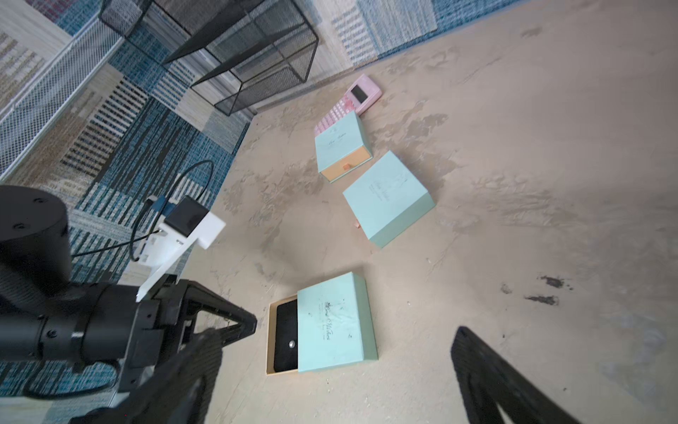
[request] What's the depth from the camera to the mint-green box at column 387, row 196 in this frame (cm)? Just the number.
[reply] 31.9
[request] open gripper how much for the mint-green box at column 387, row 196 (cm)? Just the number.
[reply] 9.1
